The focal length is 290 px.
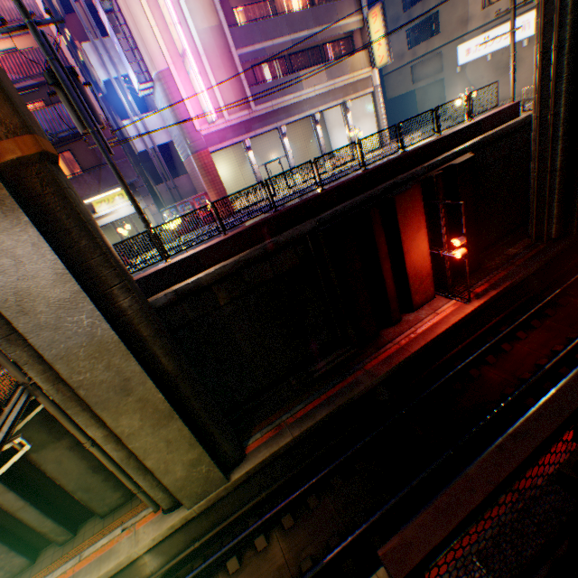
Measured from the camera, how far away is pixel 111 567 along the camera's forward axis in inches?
356

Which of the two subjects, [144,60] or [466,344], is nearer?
[466,344]

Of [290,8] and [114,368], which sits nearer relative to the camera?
[114,368]

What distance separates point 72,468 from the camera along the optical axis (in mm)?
9562

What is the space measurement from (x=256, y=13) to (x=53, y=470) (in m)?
26.6

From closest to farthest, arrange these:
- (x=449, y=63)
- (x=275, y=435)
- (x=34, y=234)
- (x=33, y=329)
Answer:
(x=34, y=234) → (x=33, y=329) → (x=275, y=435) → (x=449, y=63)

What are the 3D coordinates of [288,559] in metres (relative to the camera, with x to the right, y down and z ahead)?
(-0.01, 8.13, 8.69)

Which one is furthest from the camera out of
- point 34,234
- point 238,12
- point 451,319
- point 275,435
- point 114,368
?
point 238,12

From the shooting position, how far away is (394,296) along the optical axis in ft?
44.8

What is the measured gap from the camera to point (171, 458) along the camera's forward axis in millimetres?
8898

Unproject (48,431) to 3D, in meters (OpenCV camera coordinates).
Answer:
(-7.44, 4.40, 8.93)

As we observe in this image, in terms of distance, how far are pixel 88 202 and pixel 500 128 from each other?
75.1ft

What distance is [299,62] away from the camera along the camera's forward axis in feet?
69.6

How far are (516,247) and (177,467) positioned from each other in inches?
770

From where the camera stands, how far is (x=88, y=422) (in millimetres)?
7941

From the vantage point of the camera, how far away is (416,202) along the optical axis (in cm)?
1263

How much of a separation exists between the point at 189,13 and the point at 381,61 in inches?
516

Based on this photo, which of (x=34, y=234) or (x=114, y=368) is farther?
(x=114, y=368)

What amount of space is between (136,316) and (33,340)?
2114 mm

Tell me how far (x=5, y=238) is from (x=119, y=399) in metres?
4.55

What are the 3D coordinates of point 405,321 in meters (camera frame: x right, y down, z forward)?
(5.75, 1.58, 14.20)

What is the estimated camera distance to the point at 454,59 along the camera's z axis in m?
25.9

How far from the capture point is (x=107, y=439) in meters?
8.30
